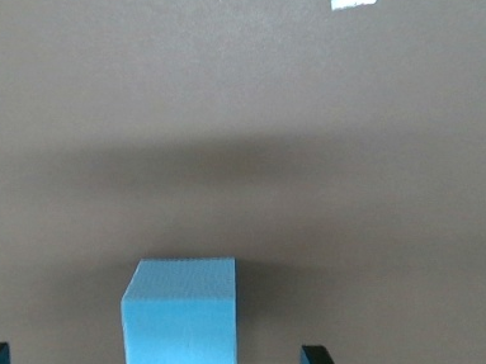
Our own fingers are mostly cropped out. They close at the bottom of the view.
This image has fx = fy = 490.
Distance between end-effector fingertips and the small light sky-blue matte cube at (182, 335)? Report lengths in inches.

Approx. 3.5 inches.

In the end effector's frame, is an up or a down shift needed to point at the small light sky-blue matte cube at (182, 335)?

Down.

